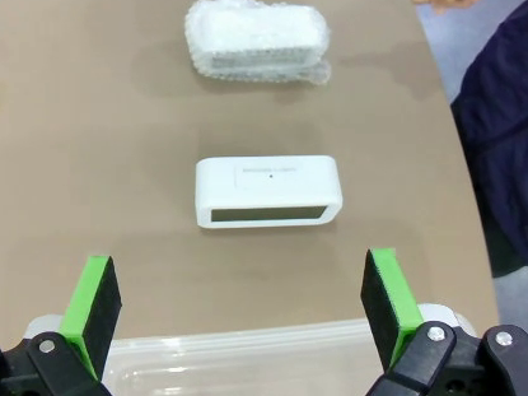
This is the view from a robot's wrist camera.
real length of the unwrapped clock at (269, 190)?
A: 528mm B: 263mm C: 131mm
-> C
What is the depth value of the unwrapped clock at (269, 190)?
A: 663mm B: 408mm C: 1076mm D: 1746mm
-> B
